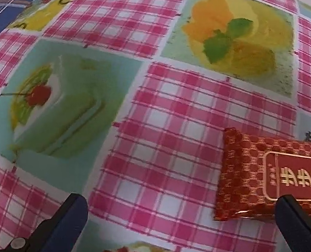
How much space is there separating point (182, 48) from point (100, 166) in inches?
4.47

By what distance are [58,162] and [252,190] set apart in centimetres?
12.5

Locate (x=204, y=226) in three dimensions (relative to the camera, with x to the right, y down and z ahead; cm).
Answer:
(2.8, 6.0, 12.1)

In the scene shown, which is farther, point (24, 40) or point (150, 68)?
point (24, 40)

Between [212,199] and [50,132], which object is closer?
[212,199]

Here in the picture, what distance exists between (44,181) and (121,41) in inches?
5.06

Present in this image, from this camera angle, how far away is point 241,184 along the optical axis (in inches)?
4.74

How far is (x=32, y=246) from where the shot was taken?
0.065m

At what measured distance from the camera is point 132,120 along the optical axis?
152mm

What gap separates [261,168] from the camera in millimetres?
124

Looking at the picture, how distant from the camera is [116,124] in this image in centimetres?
15.1

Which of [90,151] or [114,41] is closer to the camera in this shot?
[90,151]

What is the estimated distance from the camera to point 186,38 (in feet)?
0.597

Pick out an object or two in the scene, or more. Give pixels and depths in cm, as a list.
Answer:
- red pack [284, 175]: 12.2 cm

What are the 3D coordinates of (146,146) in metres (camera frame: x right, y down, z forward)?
(-0.006, 0.013, 0.143)

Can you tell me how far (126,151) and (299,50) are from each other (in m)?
0.184

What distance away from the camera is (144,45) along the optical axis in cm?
18.0

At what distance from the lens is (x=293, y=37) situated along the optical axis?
18.1 cm
